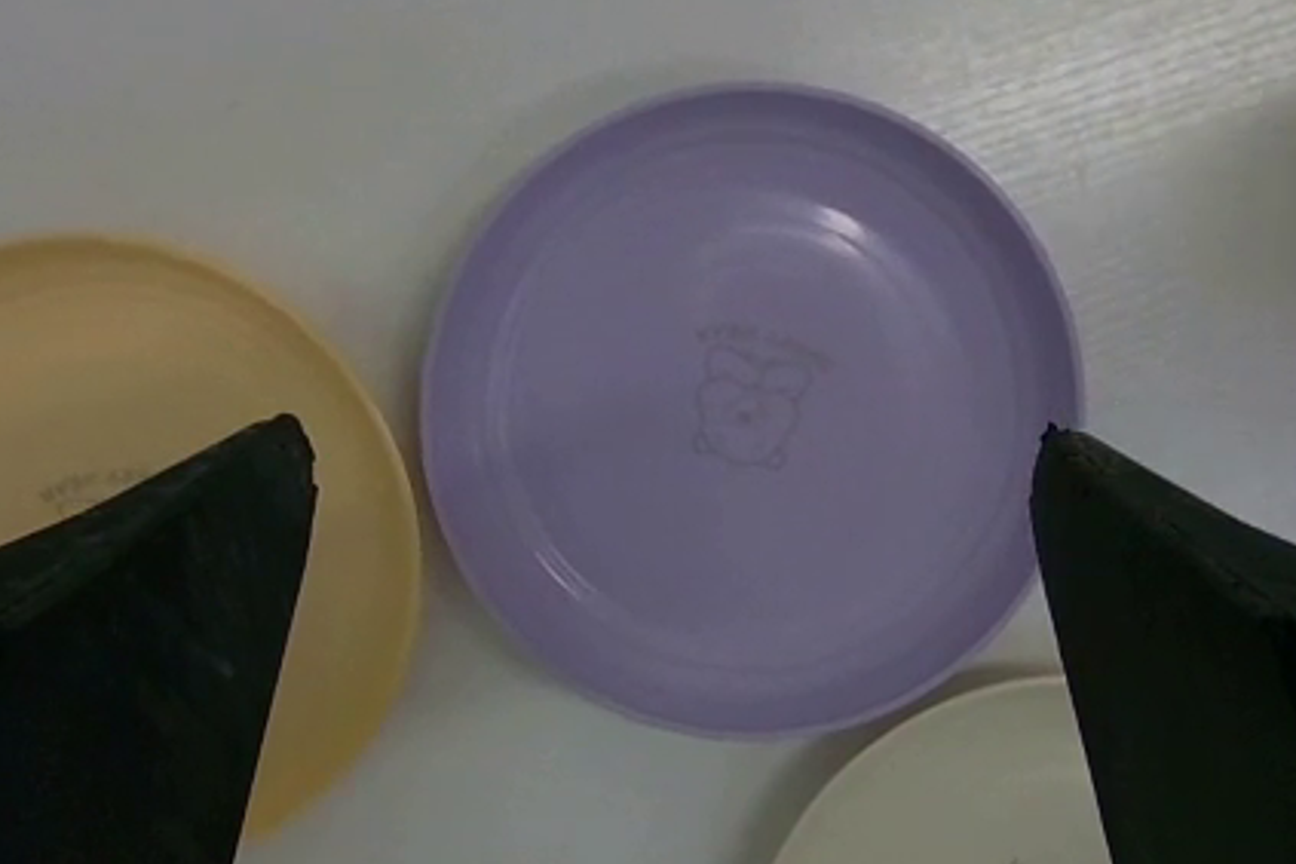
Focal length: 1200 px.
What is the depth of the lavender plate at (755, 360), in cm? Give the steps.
Actual span ≈ 19.9 cm
Opposite edges: (656, 722), (834, 97)
Span in the image = √((834 - 656)² + (722 - 97)²) = 650 px
Distance = focal length × actual span / span in the image = 1200 × 19.9 / 650 = 36.7 cm
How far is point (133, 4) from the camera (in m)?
0.37
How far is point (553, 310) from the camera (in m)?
0.37
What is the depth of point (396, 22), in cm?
37.1
